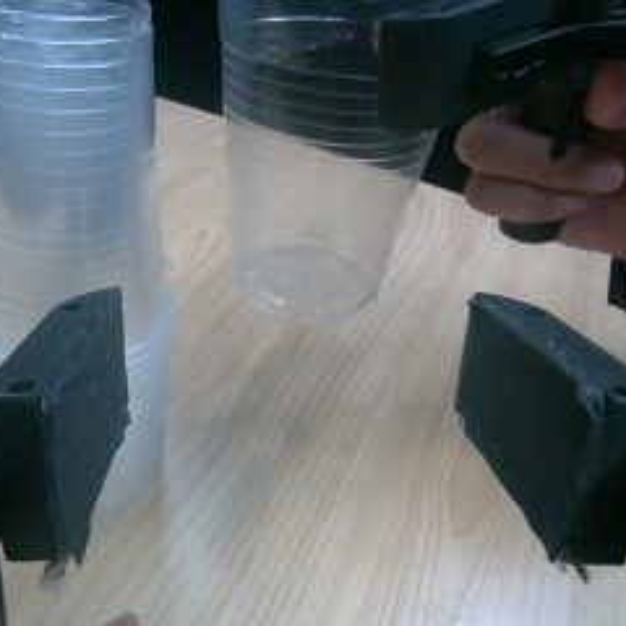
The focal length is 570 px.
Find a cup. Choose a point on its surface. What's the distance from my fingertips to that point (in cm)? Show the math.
Where the fingertips would meet: pixel (290, 350), depth ≈ 11.4 cm
Cup: pixel (324, 170), depth ≈ 14.4 cm
Forward = object depth − fingertip depth = 14.4 − 11.4 = 3.0 cm
Right of the fingertips ≈ 1.1 cm
Down from the fingertips ≈ -4.4 cm
Total distance = √(forward² + right² + down²) = √(3.0² + 1.1² + (-4.4)²) = 5.4 cm
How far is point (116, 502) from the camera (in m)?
0.224
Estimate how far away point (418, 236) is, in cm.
46.3
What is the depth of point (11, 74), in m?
0.134
